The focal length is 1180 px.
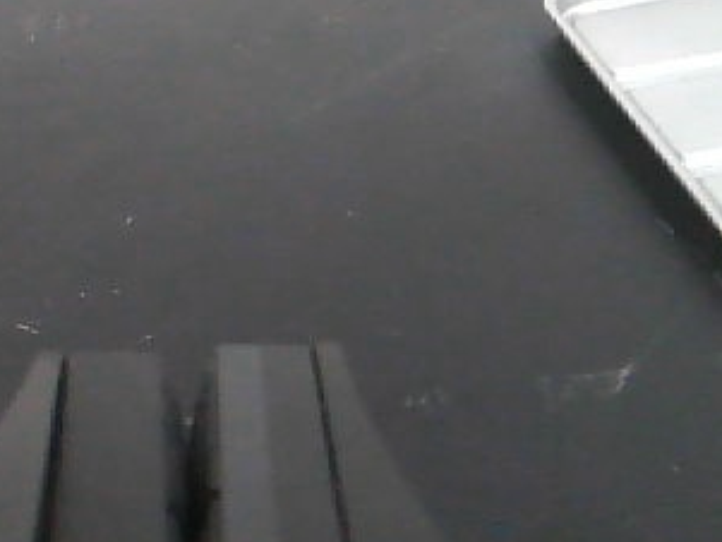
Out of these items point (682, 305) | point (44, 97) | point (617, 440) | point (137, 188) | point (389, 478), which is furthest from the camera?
point (44, 97)

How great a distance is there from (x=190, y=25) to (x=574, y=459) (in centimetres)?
22.0

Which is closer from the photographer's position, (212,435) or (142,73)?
(212,435)

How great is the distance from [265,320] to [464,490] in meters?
0.069

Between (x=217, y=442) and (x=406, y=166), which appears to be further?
(x=406, y=166)

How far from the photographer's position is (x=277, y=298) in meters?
0.317

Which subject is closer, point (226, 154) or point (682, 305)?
point (682, 305)

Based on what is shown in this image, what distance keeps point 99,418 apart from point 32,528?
17 mm

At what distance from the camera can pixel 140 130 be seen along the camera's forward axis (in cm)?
37.3

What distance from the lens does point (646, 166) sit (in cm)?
35.0

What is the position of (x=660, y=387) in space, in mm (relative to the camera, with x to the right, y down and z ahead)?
(68, 26, 293)

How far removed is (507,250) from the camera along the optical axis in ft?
1.075

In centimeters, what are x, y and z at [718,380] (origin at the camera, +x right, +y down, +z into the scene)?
(8.1, 2.4, 29.4)

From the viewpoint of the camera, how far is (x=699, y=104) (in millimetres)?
367

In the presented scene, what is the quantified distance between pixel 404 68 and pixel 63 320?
148mm

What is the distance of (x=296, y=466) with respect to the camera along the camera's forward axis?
9.4cm

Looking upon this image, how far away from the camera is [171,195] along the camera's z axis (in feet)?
1.145

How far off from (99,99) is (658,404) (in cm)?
20.1

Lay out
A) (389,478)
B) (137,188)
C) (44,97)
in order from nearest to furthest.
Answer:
(389,478) → (137,188) → (44,97)

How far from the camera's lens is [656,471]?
276 mm

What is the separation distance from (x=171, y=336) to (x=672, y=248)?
0.132m

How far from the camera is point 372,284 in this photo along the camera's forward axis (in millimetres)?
320

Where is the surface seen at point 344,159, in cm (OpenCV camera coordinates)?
(-0.4, -3.3, 35.9)
